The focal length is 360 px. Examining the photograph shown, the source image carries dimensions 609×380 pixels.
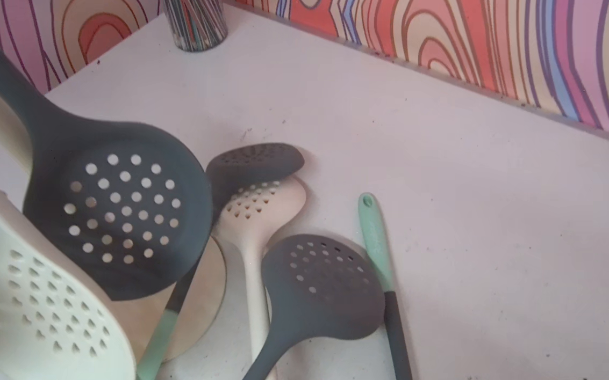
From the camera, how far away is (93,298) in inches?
6.73

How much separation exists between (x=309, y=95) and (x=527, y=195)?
10.77 inches

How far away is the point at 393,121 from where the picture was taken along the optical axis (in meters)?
0.455

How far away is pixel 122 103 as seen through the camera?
50.3 centimetres

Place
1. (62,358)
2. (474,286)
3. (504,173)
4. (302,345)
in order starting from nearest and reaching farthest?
(62,358)
(302,345)
(474,286)
(504,173)

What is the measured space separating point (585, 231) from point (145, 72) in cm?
57.2

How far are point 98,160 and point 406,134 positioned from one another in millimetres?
337

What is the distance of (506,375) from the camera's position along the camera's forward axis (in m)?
0.278

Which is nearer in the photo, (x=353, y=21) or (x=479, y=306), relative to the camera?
(x=479, y=306)

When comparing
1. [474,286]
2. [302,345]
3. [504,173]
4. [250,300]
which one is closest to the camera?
[250,300]

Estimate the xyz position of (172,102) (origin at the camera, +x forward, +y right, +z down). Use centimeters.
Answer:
(49.8, -18.1, -10.9)

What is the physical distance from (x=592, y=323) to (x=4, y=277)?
41.6 centimetres

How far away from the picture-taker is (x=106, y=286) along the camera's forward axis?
8.62 inches

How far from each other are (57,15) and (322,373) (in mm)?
614

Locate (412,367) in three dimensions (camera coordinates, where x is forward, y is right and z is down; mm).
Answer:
(284, 87, 135)

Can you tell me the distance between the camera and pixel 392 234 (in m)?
0.360

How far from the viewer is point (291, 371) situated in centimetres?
28.5

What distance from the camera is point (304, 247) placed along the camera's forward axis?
0.299m

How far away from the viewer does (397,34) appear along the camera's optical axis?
53.8 centimetres

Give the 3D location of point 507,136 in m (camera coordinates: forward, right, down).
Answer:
(0.431, 0.228, -0.054)

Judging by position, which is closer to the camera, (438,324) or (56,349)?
(56,349)

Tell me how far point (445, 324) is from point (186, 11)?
19.56 inches

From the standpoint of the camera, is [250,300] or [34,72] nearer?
[250,300]
